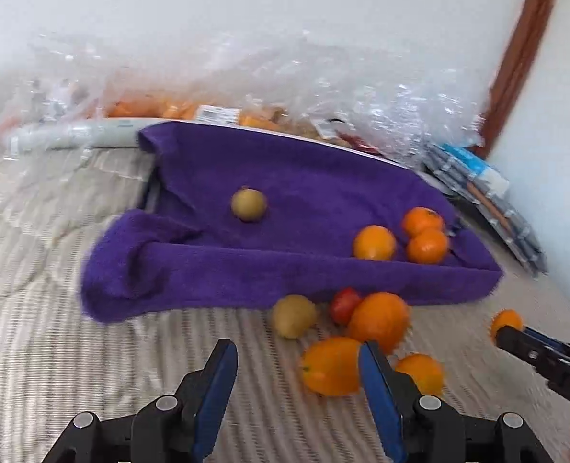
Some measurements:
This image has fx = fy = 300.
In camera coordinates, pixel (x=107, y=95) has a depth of 10.7 inches.
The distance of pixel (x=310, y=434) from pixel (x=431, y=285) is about 5.8 inches.
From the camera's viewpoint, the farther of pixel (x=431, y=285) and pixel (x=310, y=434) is pixel (x=431, y=285).
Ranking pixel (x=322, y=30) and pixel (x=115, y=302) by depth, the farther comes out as pixel (x=322, y=30).
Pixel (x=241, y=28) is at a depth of 14.7 inches.
